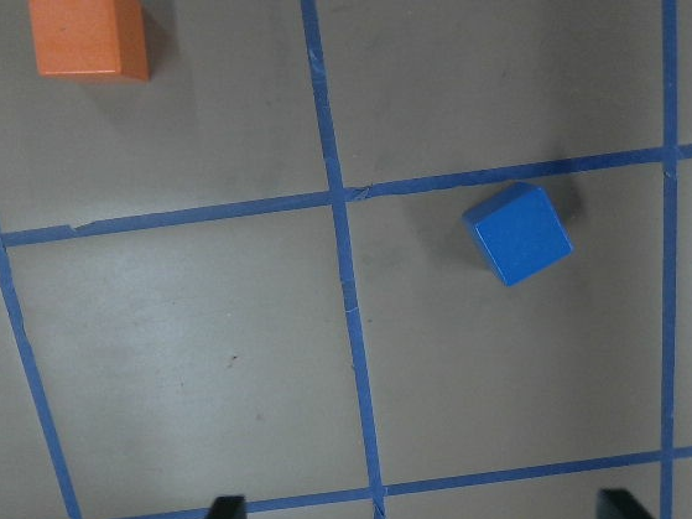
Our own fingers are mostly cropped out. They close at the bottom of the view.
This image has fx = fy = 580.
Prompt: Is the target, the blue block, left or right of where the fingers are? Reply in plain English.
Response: Right.

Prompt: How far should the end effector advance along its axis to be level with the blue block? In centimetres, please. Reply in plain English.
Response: 21.4 centimeters from the fingertips.

